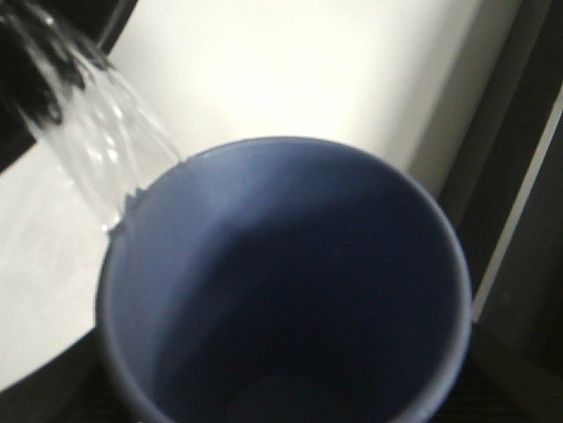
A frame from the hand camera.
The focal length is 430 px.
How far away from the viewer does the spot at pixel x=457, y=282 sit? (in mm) 90
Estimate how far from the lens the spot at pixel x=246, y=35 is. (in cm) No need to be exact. 32
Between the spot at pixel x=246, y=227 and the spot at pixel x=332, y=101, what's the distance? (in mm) 216
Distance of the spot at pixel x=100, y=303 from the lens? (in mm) 85
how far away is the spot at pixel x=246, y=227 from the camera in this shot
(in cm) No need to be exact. 13
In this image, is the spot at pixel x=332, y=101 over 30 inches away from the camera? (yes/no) No
